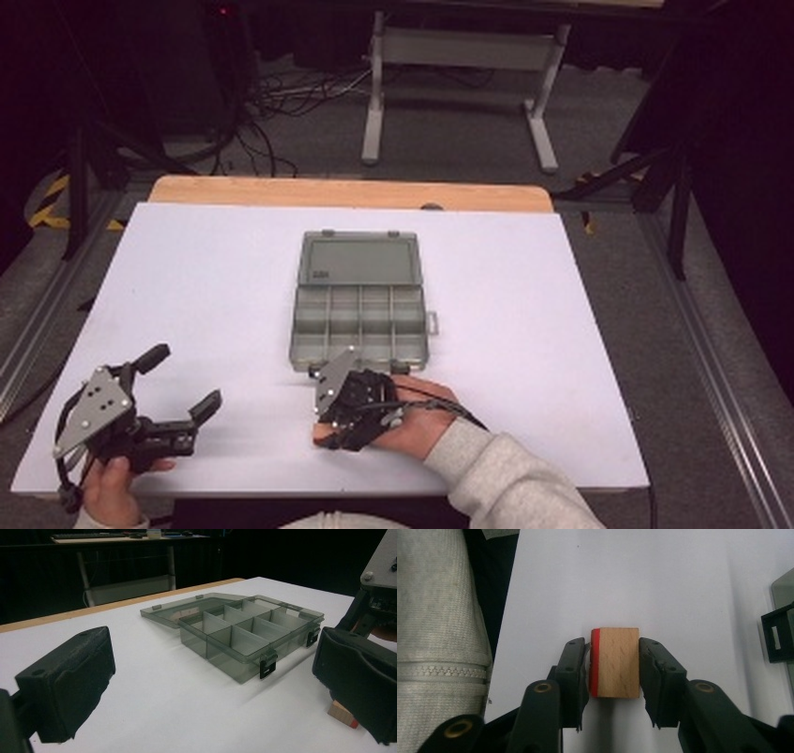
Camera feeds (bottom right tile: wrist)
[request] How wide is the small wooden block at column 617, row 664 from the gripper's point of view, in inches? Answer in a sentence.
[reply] The span of the small wooden block at column 617, row 664 from edge to edge is 0.8in.
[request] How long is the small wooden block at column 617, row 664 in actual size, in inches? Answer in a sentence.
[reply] The physical length of the small wooden block at column 617, row 664 comes to roughly 1.2in.
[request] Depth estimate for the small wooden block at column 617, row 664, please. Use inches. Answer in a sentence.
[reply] Measured from the camera, the small wooden block at column 617, row 664 is 3.4in away.
